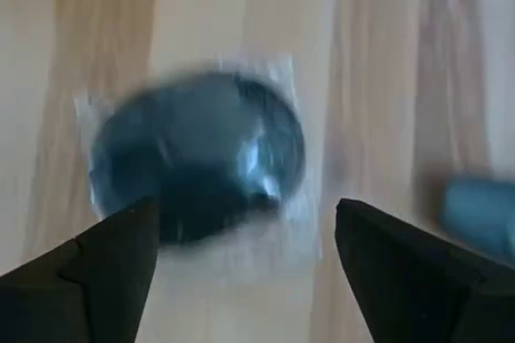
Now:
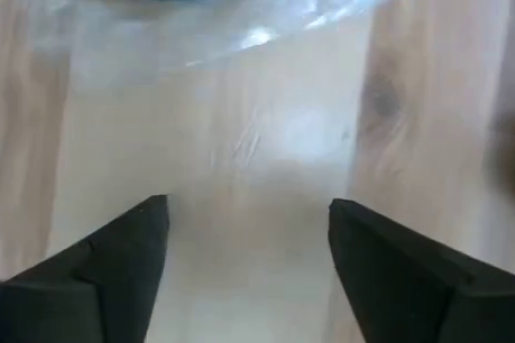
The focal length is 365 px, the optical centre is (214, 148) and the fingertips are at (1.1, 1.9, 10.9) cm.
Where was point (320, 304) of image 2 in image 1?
[303, 313]
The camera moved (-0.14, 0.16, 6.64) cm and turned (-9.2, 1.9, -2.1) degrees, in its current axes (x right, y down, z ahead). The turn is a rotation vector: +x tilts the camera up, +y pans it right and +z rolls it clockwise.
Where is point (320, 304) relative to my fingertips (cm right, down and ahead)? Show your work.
In image 1: (303, 313)
Lens distortion: small
Without the rotation = (303, 313) rotated by (9.2, -1.9, 2.1) degrees = (281, 248)
Shift in y = 248 - 304 = -56 px
Pixels from centre = 248 - 148 = 100 px
Depth = (focal length * move down - pixels from centre * move ahead) / shift = (365 * 0.16 - 100 * 6.64) / (-56) = (58.4 - 664) / (-56) = -605.6 / (-56) = 10.8 cm
Right of the camera = (x - centre x) * depth / focal length = (320 - 214) * 10.8 / 365 = 3.1 cm
Down from the camera = (y - centre y) * depth / focal length = (304 - 148) * 10.8 / 365 = 4.6 cm
Offset = (right, down, depth) - fingertips = (3.1, 4.6, 10.8) - (1.1, 1.9, 10.9) = (2.0, 2.7, -0.1) cm
Between the fingers? no
